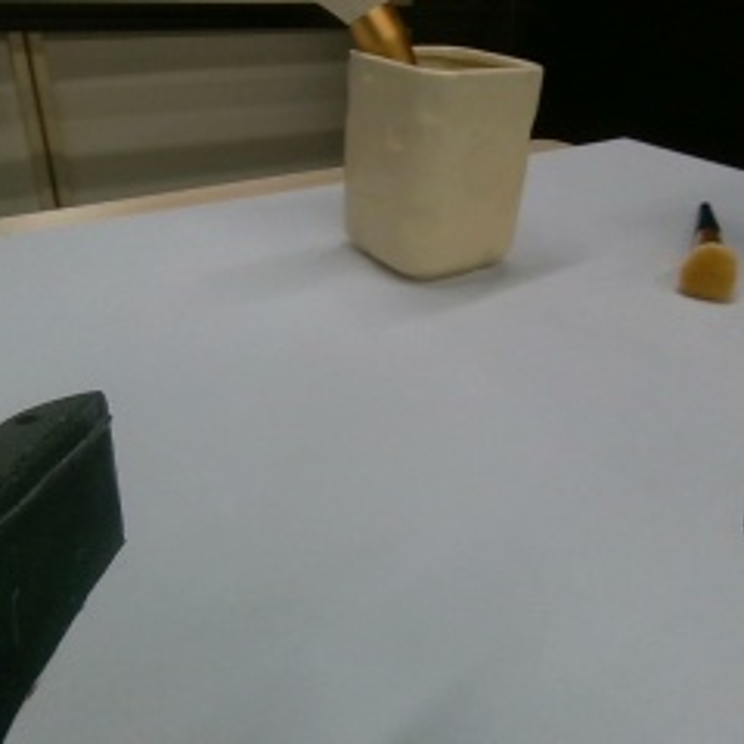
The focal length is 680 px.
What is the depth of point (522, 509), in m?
0.23
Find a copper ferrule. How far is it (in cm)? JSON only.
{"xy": [382, 38], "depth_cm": 34.0}
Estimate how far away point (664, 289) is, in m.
0.38
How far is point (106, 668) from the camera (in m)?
0.17
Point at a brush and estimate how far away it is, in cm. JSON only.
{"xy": [711, 271], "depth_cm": 36.9}
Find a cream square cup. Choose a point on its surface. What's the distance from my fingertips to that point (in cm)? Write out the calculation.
Where the fingertips would meet: at (424, 417), depth ≈ 11.4 cm
Cream square cup: at (441, 113), depth ≈ 31.7 cm
Forward = object depth - fingertip depth = 31.7 - 11.4 = 20.3 cm
Right of the fingertips ≈ 2.6 cm
Down from the fingertips ≈ -13.0 cm
Distance = sqrt(forward^2 + right^2 + down^2) = sqrt(20.3^2 + 2.6^2 + (-13.0)^2) = 24.2 cm
